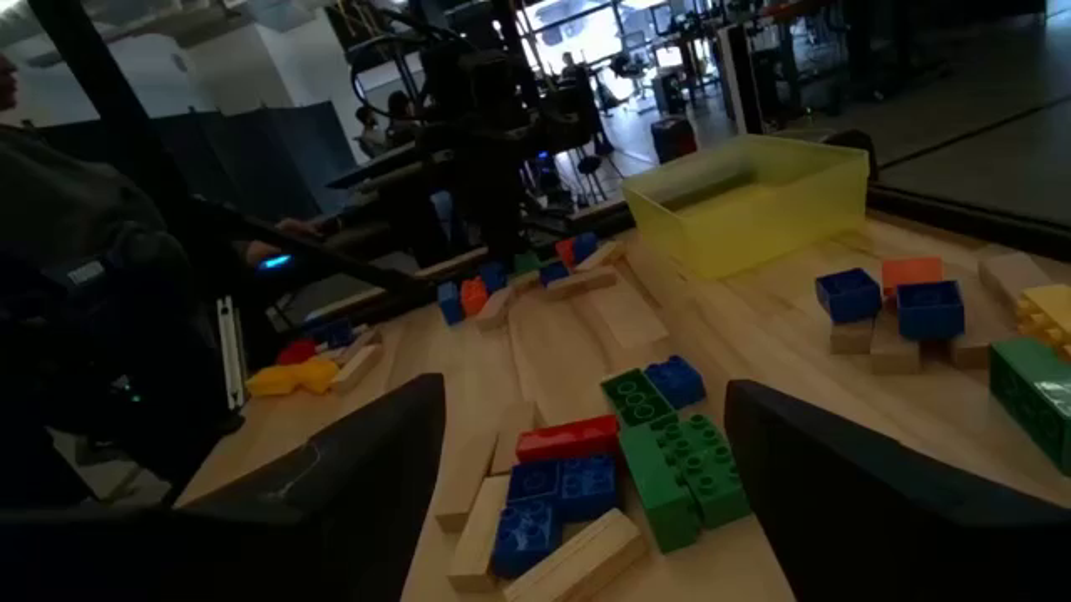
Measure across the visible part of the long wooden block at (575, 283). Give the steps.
Real size ≈ 8.1 cm
Edges: (545, 292), (616, 273)
Apparent size = sqrt((616 - 545)^2 + (292 - 273)^2) = 73 px
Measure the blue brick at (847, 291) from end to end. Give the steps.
Real size ≈ 3.6 cm
Edges: (843, 271), (855, 320)
Apparent size = sqrt((855 - 843)^2 + (320 - 271)^2) = 50 px
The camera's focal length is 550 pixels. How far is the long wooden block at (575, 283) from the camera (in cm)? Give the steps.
Depth = focal length * real size / apparent size = 550 * 8.1 / 73 = 61.0 cm
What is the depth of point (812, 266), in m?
0.481
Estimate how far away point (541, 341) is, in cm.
53.0
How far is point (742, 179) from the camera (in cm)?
74.2
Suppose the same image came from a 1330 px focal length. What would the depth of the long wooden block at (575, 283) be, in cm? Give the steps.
Depth = focal length * real size / apparent size = 1330 * 8.1 / 73 = 147.6 cm
